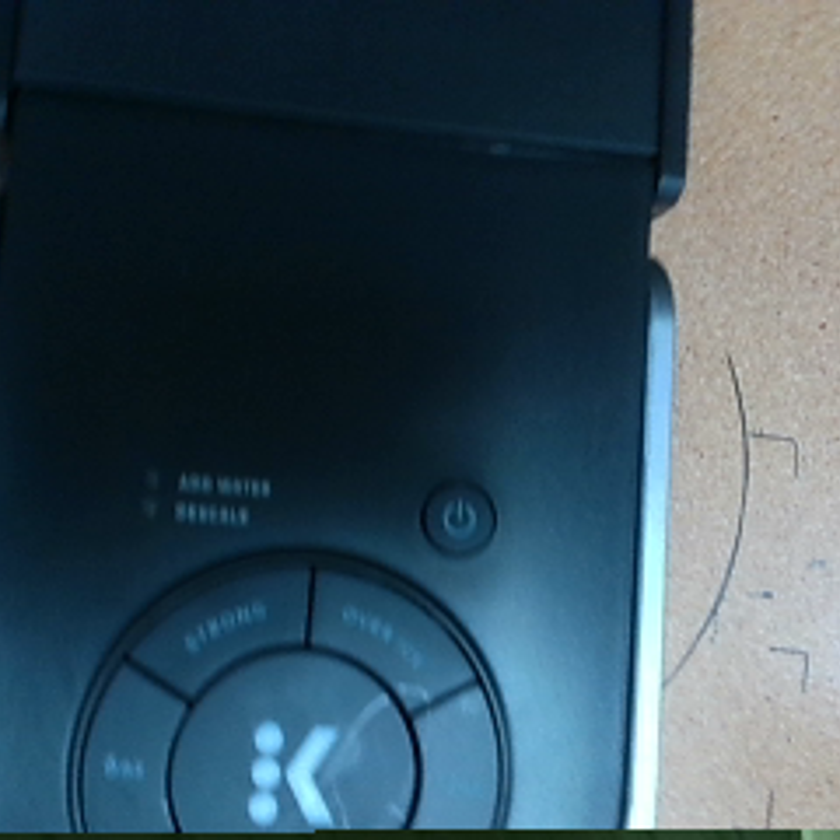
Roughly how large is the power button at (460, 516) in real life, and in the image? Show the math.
Physical span: about 1.1 cm
Endpoints: (460, 484), (460, 554)
Apparent span = 554 - 484 = 70 px
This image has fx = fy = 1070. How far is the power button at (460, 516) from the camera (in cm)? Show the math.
Depth = focal length * physical span / apparent span = 1070 * 1.1 / 70 = 16.8 cm
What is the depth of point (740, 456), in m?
0.504
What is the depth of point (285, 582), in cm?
17.1
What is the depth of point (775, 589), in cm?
50.1
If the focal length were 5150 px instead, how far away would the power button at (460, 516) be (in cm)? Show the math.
Depth = focal length * physical span / apparent span = 5150 * 1.1 / 70 = 80.9 cm
